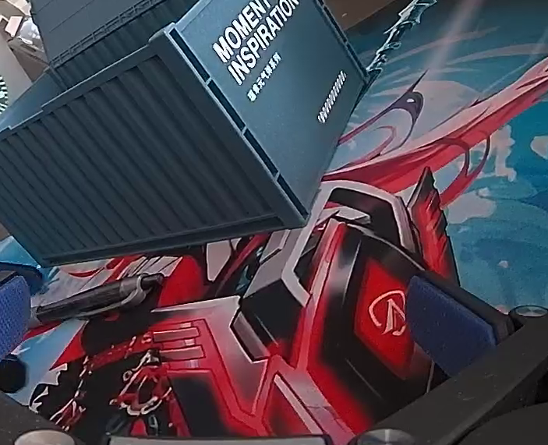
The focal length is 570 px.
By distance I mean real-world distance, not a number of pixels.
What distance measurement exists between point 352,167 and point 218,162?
0.059 metres

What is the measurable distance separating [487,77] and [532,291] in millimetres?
123

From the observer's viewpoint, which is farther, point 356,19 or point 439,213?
point 356,19

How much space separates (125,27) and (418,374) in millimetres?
277

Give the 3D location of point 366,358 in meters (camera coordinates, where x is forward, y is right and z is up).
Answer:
(0.167, 0.027, -0.040)

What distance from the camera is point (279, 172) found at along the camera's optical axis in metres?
0.228

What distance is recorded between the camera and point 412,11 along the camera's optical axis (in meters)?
0.340

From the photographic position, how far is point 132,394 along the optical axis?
215mm

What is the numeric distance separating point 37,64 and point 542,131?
0.518 metres

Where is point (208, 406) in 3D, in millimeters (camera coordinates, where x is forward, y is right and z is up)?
(188, -21, -62)

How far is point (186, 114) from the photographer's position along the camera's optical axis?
0.217 m

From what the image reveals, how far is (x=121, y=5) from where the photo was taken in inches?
13.04

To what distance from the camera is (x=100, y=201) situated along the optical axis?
283mm

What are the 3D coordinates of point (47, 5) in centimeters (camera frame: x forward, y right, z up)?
(36.9, -16.0, 15.2)

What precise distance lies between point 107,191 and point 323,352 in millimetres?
146

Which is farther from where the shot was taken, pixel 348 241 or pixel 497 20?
pixel 497 20

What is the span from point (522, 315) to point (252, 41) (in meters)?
0.176

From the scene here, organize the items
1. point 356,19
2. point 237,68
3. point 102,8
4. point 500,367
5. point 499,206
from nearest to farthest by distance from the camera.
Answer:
point 500,367, point 499,206, point 237,68, point 102,8, point 356,19

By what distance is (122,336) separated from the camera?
0.826 ft

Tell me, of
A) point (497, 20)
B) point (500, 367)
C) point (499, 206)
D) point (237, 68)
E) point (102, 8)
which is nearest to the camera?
point (500, 367)

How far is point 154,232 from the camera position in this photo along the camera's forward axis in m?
0.285

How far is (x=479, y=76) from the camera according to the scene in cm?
24.2
